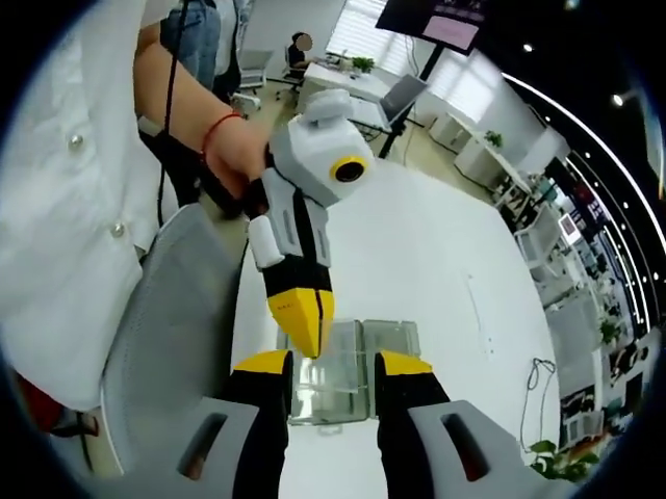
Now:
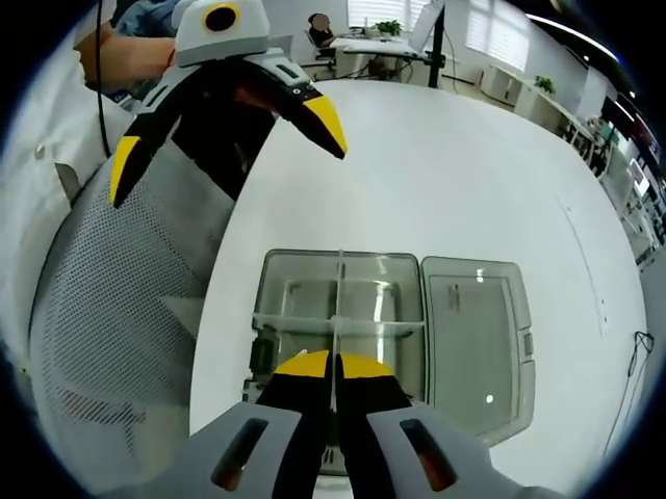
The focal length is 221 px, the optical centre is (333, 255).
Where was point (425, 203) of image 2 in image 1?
[365, 280]
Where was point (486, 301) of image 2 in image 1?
[395, 342]
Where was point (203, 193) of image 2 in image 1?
[225, 260]
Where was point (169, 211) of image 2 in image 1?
[205, 275]
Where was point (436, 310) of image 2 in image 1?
[370, 346]
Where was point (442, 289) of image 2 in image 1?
[373, 336]
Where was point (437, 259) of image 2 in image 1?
[371, 321]
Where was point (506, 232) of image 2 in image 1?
[414, 299]
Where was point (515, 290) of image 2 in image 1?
[413, 336]
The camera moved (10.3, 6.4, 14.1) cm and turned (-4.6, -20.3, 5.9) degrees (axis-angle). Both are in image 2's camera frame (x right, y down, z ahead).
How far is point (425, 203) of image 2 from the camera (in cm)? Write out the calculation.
In image 1: (365, 280)
Lens distortion: too large to triangulate
Estimated depth: about 23.9 cm
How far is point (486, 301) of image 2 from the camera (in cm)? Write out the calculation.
In image 1: (395, 342)
Lens distortion: too large to triangulate
Estimated depth: about 15.2 cm
